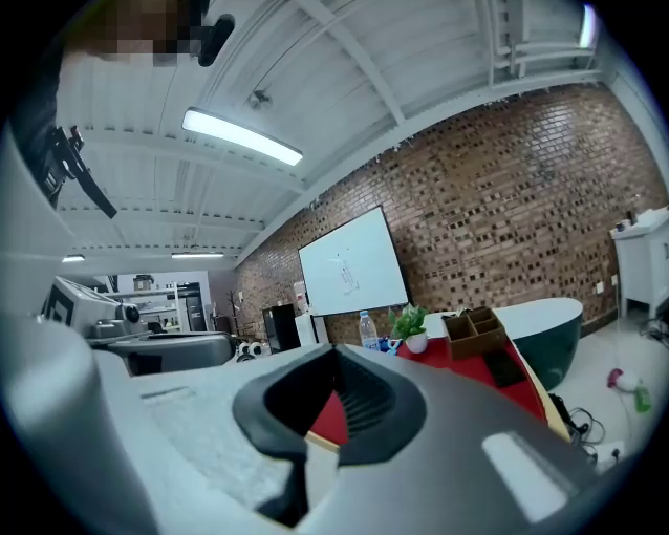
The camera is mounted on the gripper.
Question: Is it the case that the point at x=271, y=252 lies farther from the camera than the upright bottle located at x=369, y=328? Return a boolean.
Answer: True

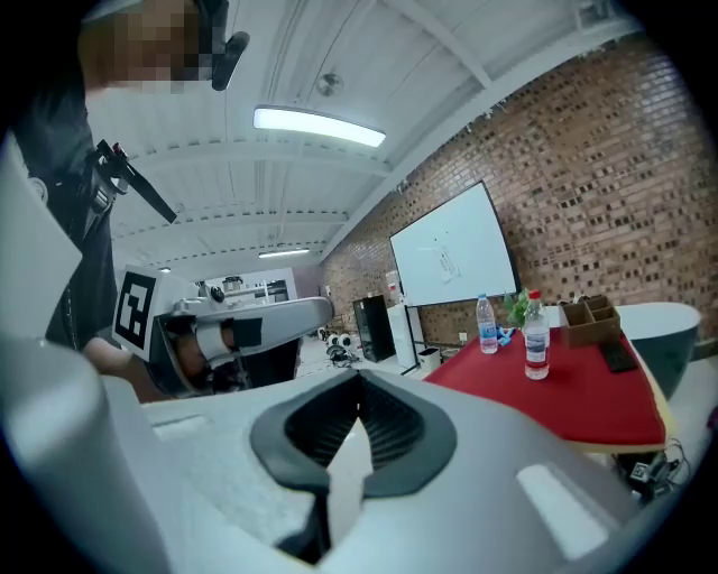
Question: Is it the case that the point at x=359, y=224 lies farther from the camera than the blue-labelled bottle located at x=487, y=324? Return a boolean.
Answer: True

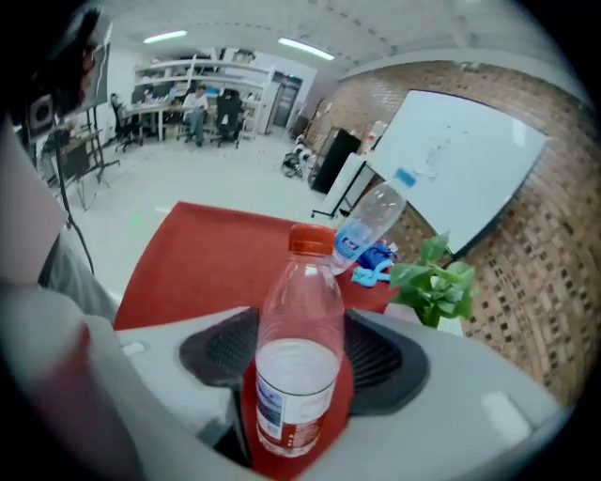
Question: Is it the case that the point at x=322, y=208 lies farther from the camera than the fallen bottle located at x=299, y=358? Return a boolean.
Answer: True

